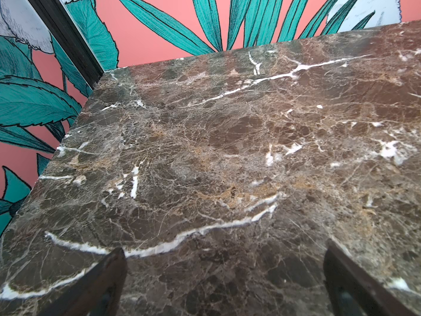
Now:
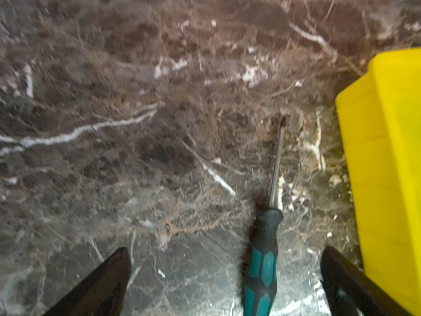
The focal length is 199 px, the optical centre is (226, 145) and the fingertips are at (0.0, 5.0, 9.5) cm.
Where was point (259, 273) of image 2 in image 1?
out of view
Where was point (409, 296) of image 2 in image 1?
out of view
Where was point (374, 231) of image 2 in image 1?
out of view
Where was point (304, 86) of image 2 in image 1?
out of view
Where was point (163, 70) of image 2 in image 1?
[275, 156]
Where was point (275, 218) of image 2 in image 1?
out of view
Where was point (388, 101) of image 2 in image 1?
out of view
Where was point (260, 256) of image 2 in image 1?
out of view
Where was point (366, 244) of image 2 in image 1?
out of view
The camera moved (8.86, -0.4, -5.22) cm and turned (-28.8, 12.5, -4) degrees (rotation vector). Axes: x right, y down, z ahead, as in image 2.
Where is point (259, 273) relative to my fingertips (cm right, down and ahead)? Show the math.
Match in image 1: out of view, so can't triangulate
Depth by eye ≈ 19.0 cm
Right of the camera ≈ 3.2 cm
Down from the camera ≈ 11.4 cm
Offset = (right, down, depth) - fingertips = (3.2, 11.4, 19.0) - (0.0, 5.0, 9.5) = (3.2, 6.4, 9.5) cm
Between the fingers? no
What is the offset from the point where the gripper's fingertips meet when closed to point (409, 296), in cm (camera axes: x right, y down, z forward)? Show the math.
Match in image 1: out of view, so can't triangulate
Depth by eye ≈ 16.3 cm
Right of the camera ≈ 15.1 cm
Down from the camera ≈ 11.6 cm
Offset = (right, down, depth) - fingertips = (15.1, 11.6, 16.3) - (0.0, 5.0, 9.5) = (15.1, 6.6, 6.8) cm
Between the fingers? no
